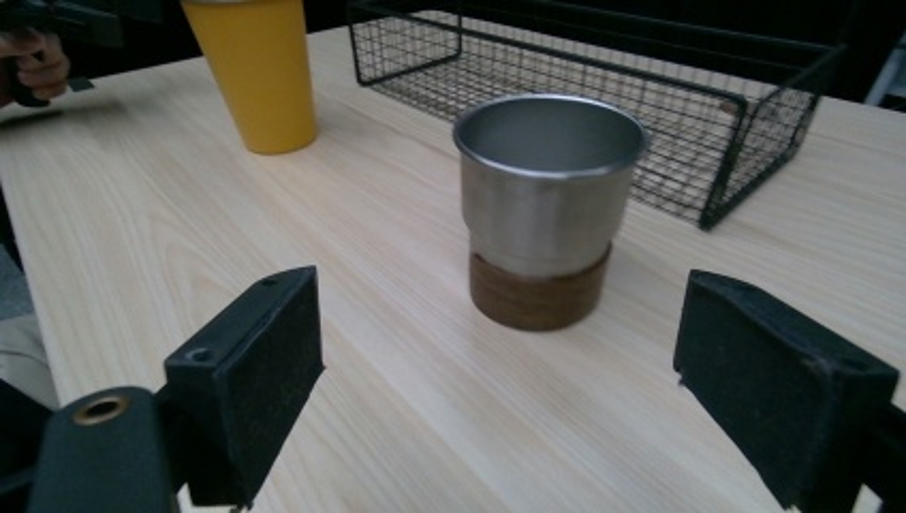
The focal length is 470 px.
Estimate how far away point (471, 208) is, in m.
0.193
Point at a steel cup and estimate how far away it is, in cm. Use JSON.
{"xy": [548, 201], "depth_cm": 16.9}
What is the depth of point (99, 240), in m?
0.282
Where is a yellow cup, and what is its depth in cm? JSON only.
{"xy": [257, 69], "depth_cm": 31.9}
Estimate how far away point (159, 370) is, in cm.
20.4
